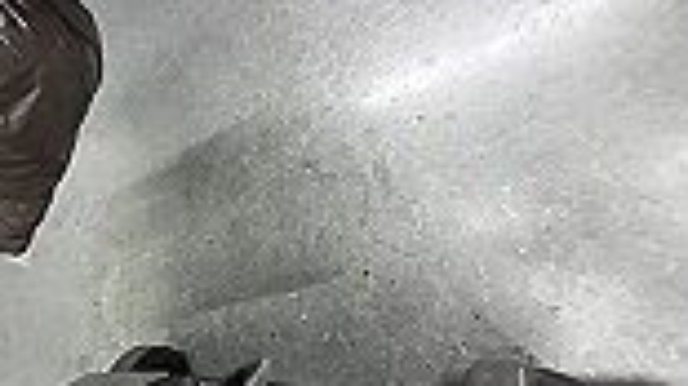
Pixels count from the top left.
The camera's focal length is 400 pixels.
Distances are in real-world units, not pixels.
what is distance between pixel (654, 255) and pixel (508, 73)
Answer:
26.4 centimeters
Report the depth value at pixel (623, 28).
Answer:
45.4 centimeters
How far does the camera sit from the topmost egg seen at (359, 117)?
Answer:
I can't spot any topmost egg.
